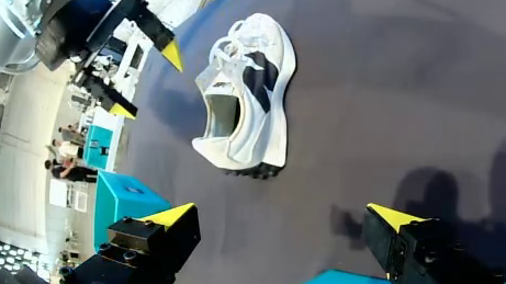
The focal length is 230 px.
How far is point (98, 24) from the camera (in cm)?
16.7
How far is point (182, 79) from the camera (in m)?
0.630
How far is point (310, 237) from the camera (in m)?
0.269
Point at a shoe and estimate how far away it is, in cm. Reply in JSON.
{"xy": [244, 81], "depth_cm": 30.1}
